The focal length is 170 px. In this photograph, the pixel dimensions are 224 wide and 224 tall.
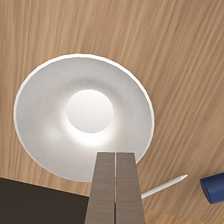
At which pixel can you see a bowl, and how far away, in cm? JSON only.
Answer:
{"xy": [82, 114], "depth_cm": 24.8}

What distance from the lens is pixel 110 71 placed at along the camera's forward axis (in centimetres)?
19.8

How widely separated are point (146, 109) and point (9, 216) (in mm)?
638

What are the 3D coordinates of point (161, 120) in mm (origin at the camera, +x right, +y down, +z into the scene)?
(75, 14, 255)

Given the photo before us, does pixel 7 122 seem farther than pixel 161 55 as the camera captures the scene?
Yes

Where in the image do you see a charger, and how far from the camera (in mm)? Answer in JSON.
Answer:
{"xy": [222, 187], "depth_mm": 262}

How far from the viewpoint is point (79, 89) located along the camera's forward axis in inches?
9.20

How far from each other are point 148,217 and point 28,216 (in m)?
0.967

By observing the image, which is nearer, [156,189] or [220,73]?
[220,73]

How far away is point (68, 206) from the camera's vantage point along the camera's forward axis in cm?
65.5

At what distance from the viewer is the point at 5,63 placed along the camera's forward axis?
227 mm

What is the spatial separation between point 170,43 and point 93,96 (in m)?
0.124

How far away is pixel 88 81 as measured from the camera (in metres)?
0.227

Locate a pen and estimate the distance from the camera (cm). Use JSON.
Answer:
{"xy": [163, 185], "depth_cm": 29.1}

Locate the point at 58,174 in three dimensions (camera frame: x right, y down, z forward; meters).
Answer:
(-0.072, 0.084, 0.225)

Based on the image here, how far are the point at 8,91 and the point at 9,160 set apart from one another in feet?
0.396

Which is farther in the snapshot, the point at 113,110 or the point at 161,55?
the point at 113,110

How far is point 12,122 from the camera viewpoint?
10.15 inches

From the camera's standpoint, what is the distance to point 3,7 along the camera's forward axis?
203mm

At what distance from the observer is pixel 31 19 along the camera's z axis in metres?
0.208
